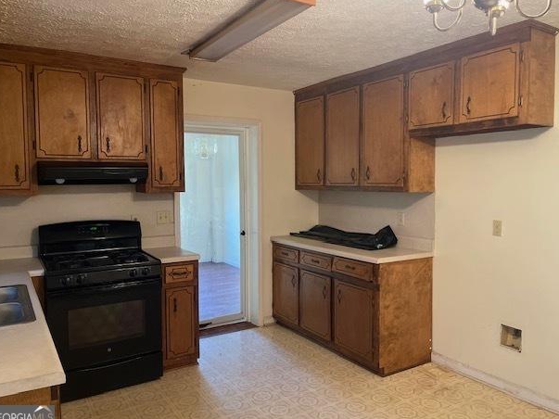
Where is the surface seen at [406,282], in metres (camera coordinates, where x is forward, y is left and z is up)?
(3.42, -0.97, -0.55)

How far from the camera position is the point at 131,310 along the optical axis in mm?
3219

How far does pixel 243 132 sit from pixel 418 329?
2.46 m

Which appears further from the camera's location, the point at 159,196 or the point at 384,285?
the point at 159,196

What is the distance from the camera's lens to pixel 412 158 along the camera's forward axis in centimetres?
339

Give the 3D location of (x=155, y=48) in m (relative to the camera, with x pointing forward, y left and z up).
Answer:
(3.11, 0.85, 1.11)

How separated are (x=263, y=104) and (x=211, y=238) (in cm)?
151

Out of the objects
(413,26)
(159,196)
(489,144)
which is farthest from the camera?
(159,196)

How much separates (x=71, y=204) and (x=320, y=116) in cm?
230

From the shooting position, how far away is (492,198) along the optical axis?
3123 mm

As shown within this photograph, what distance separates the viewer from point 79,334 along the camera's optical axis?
305 centimetres

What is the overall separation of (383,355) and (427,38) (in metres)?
2.23

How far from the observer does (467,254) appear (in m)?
3.30

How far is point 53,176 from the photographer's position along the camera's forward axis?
3.11 m

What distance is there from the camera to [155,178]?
360cm

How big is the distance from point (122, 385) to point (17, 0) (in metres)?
2.47

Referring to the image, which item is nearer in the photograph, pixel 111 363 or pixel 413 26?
pixel 413 26

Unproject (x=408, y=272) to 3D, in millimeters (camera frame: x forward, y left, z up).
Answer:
(3430, -981, -483)

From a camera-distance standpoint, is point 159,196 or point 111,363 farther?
point 159,196

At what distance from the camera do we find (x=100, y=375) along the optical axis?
123 inches

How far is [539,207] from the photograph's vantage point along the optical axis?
285cm

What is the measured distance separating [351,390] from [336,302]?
2.50 feet

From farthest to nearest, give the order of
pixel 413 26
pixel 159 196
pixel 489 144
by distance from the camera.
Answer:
pixel 159 196 → pixel 489 144 → pixel 413 26
